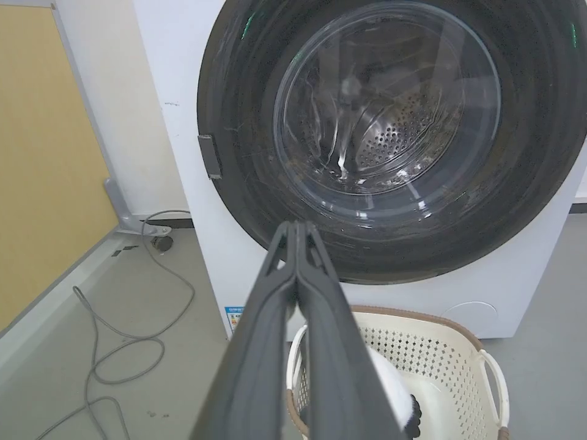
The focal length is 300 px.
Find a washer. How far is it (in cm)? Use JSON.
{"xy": [386, 120], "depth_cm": 45.0}
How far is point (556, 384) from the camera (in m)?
0.55
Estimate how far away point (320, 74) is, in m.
0.41
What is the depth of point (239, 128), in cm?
40.6
